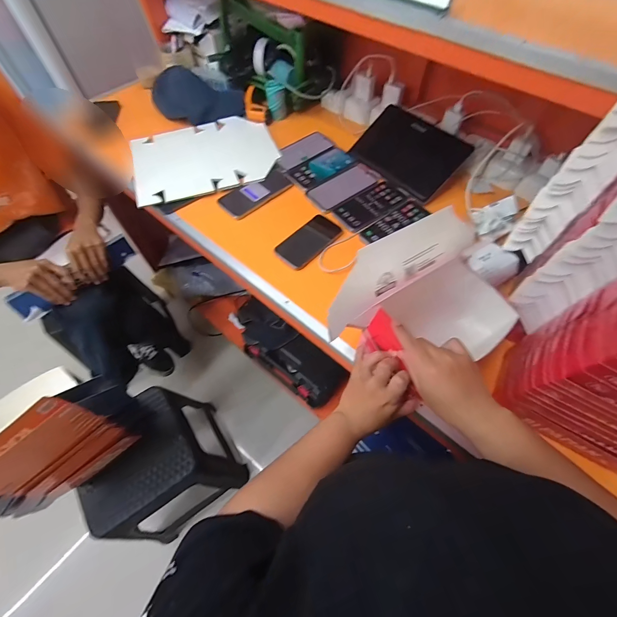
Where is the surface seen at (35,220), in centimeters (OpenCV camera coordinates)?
(-75.4, -24.3, 86.5)

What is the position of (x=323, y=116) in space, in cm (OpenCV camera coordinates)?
(4.1, -53.9, 88.2)

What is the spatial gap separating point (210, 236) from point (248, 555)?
1.814 feet

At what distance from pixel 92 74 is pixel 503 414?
1393mm

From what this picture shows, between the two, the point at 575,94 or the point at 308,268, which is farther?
the point at 308,268

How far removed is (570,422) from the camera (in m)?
0.401

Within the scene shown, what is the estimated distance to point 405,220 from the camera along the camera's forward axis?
26.68 inches

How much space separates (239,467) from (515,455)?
1029 millimetres

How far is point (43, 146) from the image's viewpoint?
30.75 inches

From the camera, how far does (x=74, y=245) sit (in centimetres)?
70.7

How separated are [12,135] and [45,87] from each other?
92.5cm

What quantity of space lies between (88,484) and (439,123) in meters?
1.233

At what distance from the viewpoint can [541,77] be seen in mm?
430

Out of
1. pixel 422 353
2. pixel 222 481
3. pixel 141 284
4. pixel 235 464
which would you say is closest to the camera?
pixel 422 353

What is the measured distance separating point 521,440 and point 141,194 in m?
0.803

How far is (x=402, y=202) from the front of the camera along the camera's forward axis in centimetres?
70.1

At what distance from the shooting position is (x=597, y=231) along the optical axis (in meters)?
0.330

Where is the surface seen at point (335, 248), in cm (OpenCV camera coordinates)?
(5.5, -12.4, 64.7)

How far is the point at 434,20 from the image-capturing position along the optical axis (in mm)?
480

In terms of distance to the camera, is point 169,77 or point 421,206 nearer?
point 421,206

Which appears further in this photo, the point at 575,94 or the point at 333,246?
the point at 333,246

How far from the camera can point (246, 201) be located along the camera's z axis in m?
0.705

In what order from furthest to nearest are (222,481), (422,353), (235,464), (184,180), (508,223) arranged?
(235,464) → (222,481) → (184,180) → (508,223) → (422,353)
